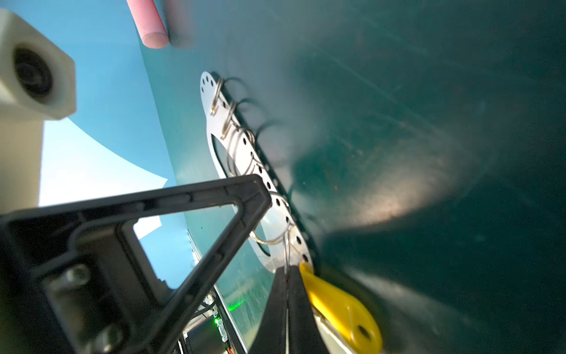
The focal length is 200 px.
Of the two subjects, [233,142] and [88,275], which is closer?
[88,275]

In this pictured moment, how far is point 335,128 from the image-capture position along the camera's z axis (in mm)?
65

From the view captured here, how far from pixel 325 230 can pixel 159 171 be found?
57.3 cm

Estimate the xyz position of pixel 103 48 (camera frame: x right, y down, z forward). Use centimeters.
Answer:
(-39.3, -22.8, 42.9)

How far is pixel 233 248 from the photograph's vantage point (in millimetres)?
79

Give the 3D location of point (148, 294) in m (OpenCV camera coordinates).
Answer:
(-0.051, 0.046, 0.074)

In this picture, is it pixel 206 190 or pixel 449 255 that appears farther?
pixel 206 190

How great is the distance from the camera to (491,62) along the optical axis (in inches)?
1.37

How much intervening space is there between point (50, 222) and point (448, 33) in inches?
4.44

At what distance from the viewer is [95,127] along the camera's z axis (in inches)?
17.66

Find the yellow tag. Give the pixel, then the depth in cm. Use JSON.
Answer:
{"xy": [340, 306], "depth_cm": 7.7}

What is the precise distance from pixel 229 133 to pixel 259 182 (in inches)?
2.30

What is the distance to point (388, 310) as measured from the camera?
0.066m

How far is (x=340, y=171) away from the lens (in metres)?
0.068

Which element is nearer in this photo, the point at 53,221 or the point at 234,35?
the point at 53,221

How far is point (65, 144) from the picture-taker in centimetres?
43.0

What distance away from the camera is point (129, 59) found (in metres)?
0.450

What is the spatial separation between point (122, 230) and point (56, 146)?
558 mm
